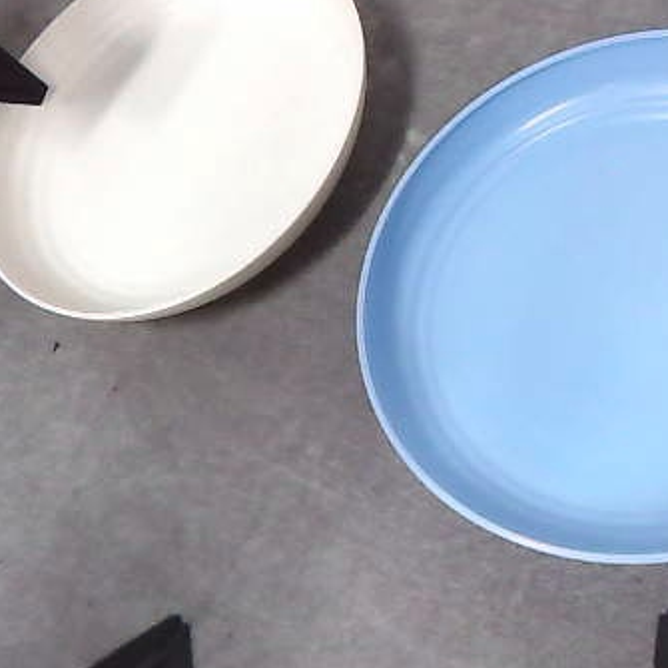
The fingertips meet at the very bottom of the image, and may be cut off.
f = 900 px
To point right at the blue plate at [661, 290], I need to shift 86mm to the right and 1mm up.
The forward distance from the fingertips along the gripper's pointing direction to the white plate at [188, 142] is 340mm.
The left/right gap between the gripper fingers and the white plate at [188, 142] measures 110mm to the left.
